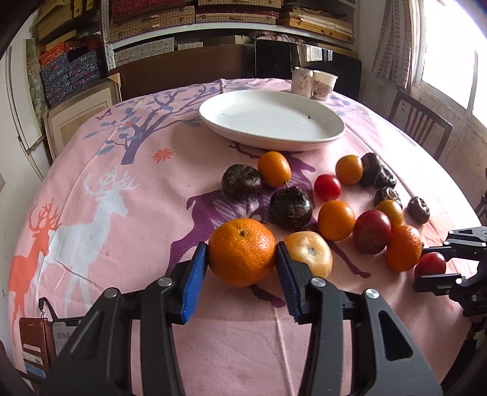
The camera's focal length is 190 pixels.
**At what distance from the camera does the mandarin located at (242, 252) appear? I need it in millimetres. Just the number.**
106

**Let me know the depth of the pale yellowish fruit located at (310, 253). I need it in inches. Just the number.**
4.7

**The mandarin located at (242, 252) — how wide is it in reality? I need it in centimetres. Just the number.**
4.1

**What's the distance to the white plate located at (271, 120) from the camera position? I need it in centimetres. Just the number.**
31.7

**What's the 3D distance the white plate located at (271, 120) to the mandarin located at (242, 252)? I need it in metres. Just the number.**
0.280

